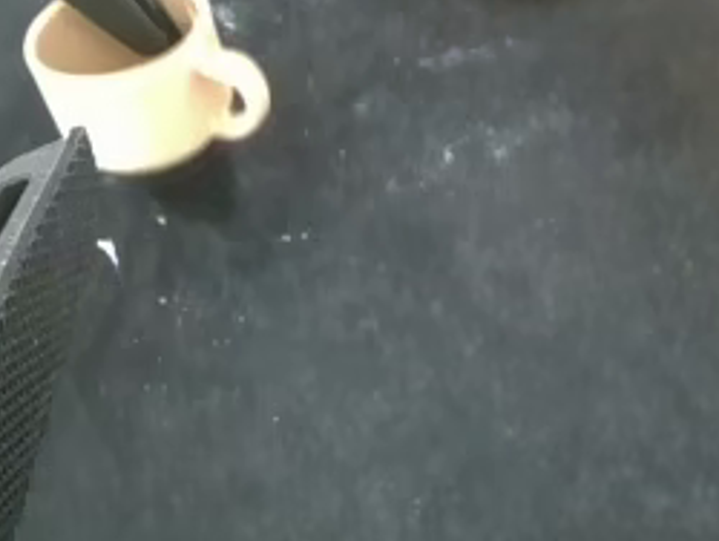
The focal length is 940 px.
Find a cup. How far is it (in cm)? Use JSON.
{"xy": [173, 102], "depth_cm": 28.3}
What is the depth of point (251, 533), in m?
0.249
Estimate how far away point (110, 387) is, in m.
0.276
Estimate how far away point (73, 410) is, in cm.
27.3
